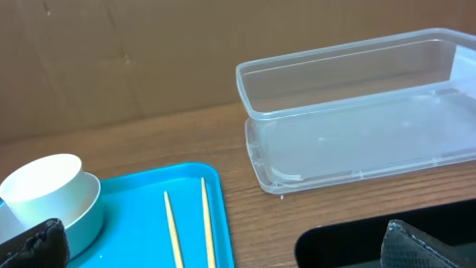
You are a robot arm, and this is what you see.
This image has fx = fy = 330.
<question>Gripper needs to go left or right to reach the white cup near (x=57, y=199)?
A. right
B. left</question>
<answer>B</answer>
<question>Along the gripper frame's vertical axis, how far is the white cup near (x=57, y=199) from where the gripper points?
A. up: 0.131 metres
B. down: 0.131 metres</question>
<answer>B</answer>
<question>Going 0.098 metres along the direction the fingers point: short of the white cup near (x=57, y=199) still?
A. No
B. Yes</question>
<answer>B</answer>
